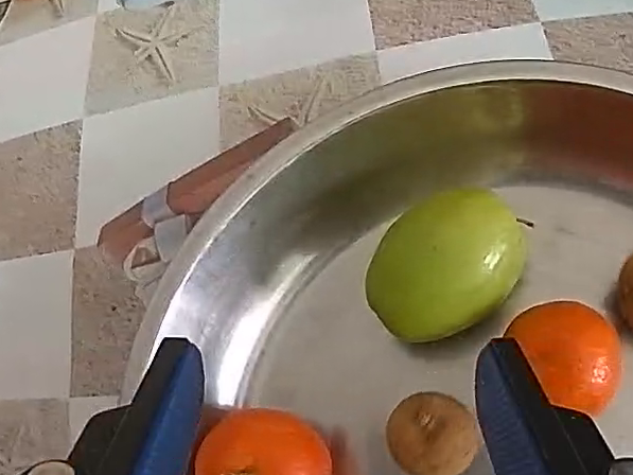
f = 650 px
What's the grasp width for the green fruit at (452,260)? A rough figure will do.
48 mm
